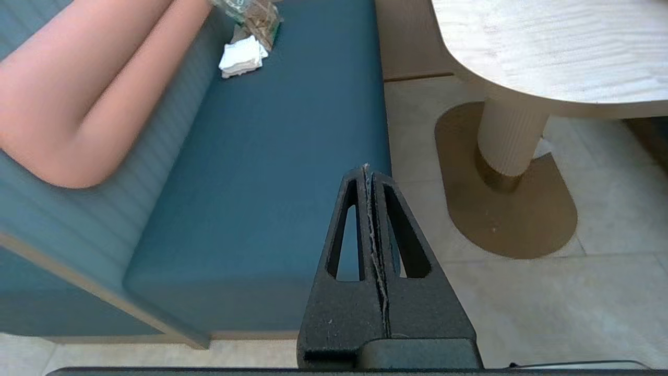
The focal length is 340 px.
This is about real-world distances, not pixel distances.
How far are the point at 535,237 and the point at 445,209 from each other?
0.295 m

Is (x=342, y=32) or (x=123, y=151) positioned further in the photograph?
(x=342, y=32)

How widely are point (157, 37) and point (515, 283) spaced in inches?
46.28

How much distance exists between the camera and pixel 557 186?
119.3 cm

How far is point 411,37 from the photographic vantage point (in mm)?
1542

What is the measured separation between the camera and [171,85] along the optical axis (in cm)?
86.1

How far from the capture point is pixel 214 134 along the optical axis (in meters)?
0.883

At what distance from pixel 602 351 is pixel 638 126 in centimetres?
90.8

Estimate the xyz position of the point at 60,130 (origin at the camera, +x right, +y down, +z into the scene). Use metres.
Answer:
(-0.433, -0.100, 0.534)

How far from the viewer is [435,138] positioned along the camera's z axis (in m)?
1.427

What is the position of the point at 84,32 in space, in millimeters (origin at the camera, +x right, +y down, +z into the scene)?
(-459, -295, 619)

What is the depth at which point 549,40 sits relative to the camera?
36.8 centimetres

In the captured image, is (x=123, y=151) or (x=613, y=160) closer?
(x=123, y=151)

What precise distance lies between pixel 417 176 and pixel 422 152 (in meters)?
0.131

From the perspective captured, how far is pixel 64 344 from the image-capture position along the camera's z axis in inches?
43.30

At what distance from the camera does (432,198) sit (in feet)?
4.107

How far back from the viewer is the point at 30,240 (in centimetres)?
52.1

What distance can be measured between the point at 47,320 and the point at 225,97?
754mm

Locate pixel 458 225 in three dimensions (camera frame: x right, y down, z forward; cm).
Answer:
(42.8, 11.1, 116.4)

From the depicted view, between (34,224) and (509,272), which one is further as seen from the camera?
(509,272)

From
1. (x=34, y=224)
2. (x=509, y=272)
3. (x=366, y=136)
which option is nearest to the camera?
(x=34, y=224)

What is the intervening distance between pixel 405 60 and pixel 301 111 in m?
0.982

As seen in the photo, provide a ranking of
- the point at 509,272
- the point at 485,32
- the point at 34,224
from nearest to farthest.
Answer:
1. the point at 485,32
2. the point at 34,224
3. the point at 509,272
